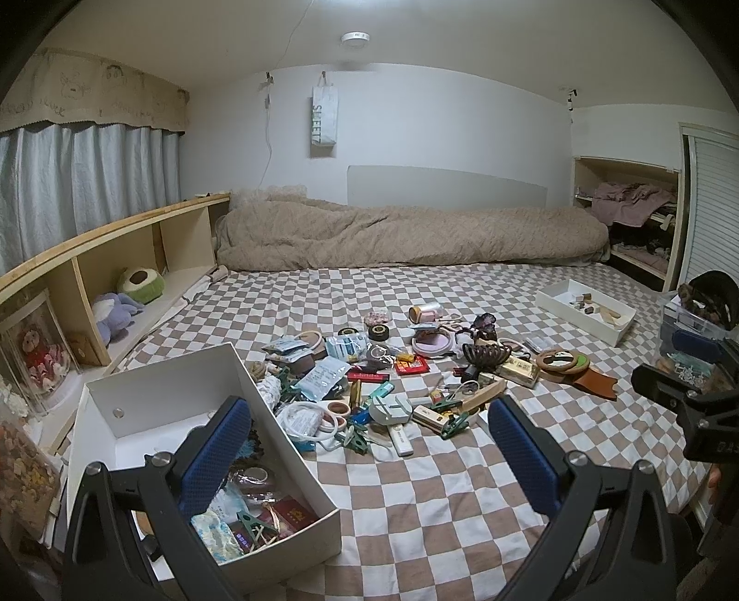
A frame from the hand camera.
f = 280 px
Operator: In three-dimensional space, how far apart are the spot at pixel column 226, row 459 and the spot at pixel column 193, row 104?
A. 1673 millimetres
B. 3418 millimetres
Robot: A.
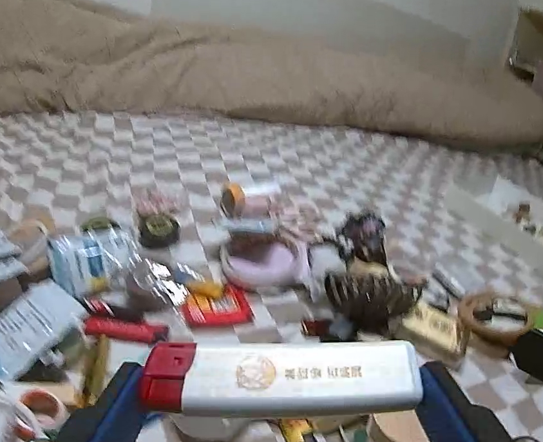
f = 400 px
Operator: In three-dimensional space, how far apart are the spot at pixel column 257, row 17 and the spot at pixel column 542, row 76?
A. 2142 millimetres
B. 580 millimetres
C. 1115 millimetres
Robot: C.
